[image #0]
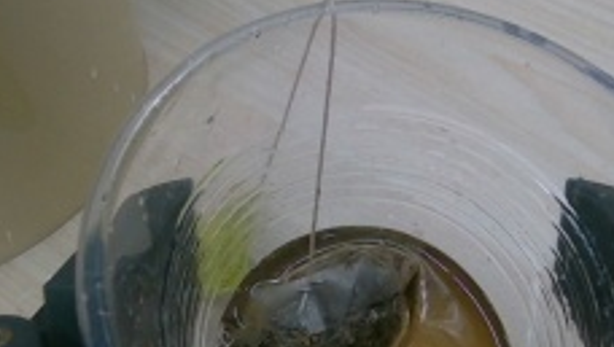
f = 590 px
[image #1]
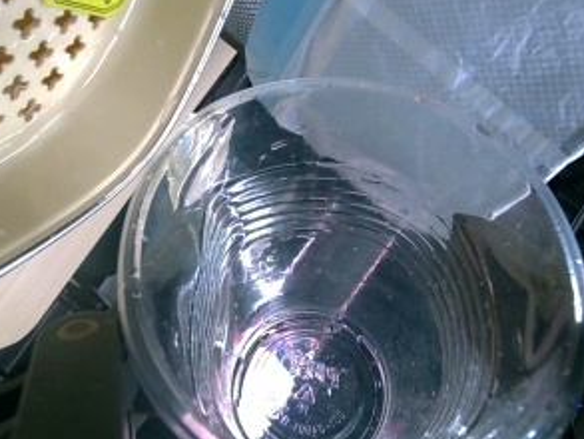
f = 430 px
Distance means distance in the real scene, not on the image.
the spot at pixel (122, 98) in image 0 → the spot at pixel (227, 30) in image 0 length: 54 millimetres
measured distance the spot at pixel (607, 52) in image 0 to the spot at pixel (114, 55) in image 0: 171 millimetres
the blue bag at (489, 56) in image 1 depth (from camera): 188 millimetres
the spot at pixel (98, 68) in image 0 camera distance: 156 millimetres
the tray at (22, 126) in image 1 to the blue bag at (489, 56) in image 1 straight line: 181 millimetres
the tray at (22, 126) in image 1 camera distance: 122 millimetres
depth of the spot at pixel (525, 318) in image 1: 92 millimetres
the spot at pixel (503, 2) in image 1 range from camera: 180 millimetres
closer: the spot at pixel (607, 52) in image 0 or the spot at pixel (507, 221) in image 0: The spot at pixel (507, 221) in image 0
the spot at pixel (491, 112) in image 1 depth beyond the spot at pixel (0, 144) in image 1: 77 millimetres
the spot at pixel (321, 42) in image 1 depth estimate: 224 millimetres
